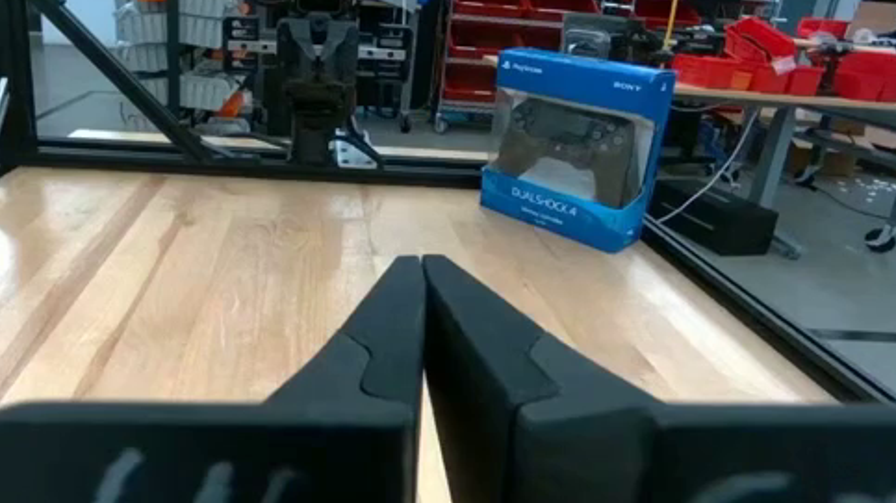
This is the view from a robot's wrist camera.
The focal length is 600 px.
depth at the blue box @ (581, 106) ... 58.3 cm
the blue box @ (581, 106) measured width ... 16.4 cm
